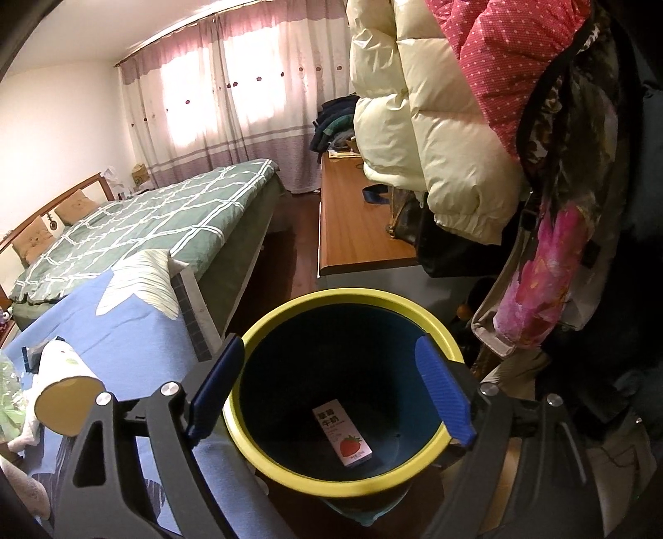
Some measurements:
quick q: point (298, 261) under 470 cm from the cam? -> Yes.
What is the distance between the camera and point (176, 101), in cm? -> 217.0 cm.
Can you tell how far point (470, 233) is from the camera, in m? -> 0.231 m.
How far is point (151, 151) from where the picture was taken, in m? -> 2.458 m.
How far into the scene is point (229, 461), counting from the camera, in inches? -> 5.3 in.
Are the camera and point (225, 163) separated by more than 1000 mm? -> Yes.
